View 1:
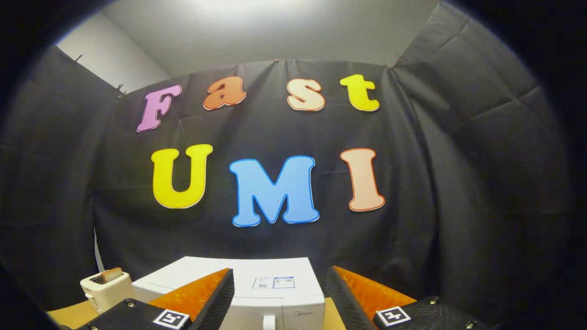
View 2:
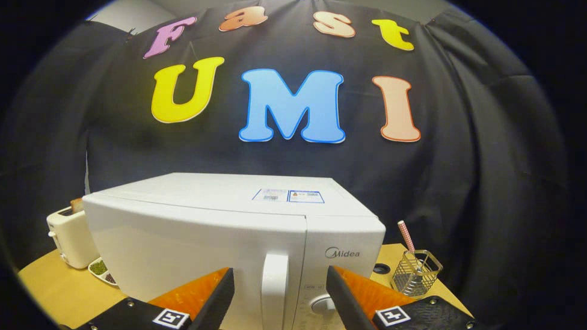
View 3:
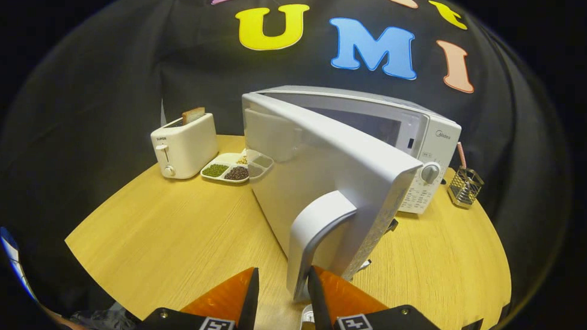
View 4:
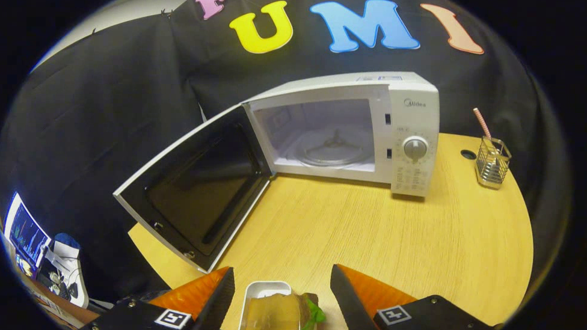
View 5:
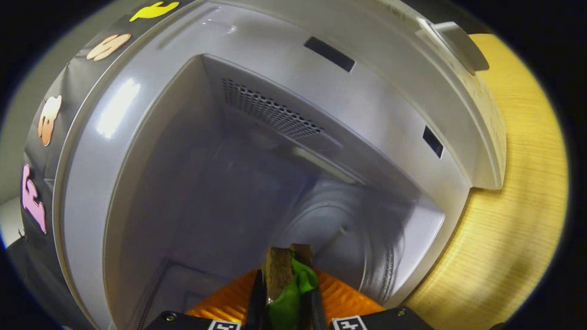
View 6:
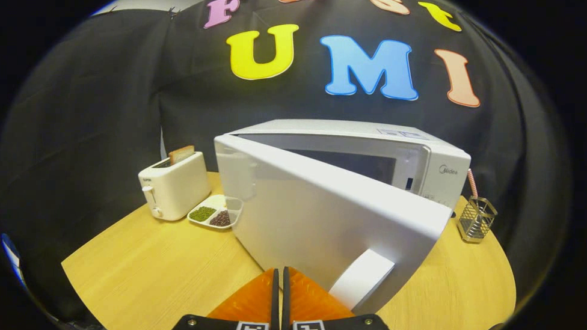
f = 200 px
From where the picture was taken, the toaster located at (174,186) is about 45.2 centimetres away.
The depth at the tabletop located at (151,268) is 27.6 centimetres.
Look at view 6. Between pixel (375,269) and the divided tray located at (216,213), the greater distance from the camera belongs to the divided tray located at (216,213).
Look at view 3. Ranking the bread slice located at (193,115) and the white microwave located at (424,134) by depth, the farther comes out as the bread slice.
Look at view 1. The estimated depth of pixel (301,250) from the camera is 67.9 centimetres.
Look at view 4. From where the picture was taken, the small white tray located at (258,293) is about 23.7 centimetres away.
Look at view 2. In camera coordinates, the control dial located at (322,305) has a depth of 14.6 centimetres.
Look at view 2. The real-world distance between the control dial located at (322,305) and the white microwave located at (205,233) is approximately 14.2 centimetres.
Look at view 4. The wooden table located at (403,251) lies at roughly 24.7 centimetres from the camera.
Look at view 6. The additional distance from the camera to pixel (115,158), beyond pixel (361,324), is 59.2 centimetres.
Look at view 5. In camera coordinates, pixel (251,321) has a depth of 5.7 centimetres.
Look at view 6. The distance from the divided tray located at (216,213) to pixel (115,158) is 67.4 centimetres.
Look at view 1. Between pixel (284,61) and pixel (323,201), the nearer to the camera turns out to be pixel (323,201).
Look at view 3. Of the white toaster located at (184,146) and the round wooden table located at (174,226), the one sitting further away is the white toaster.
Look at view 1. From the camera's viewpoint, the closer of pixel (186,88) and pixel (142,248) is pixel (142,248).
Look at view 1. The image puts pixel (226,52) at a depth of 199.3 centimetres.
